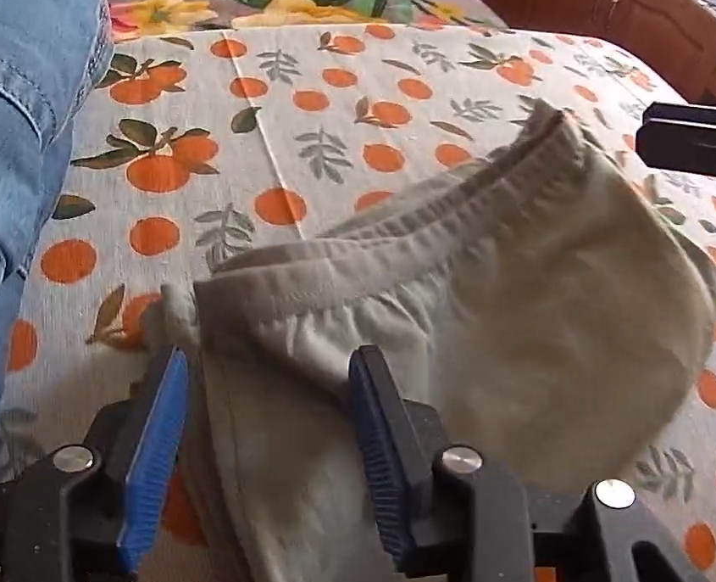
What's the camera depth reading for the spot at pixel (x=591, y=502)? Round it. I'd estimate 7 cm.
What's the camera depth reading for the spot at pixel (x=155, y=455)? Round it. I'd estimate 8 cm.
What's the camera depth reading for the spot at pixel (x=255, y=539)? Round it. I'd estimate 11 cm.
What's the camera depth reading for the spot at pixel (x=16, y=439)? Round it. I'd estimate 13 cm.
What's the camera depth reading for the spot at pixel (x=466, y=461)? Round it. I'd estimate 8 cm.
What's the camera depth reading for the spot at pixel (x=591, y=175)? Round it. I'd estimate 20 cm.
How far into the scene is the spot at pixel (x=691, y=166), counting from the camera? Round it. Roughly 17 cm from the viewpoint.
How far from the spot at pixel (x=155, y=455) is the spot at pixel (x=691, y=166)? Round it. Estimated: 20 cm.
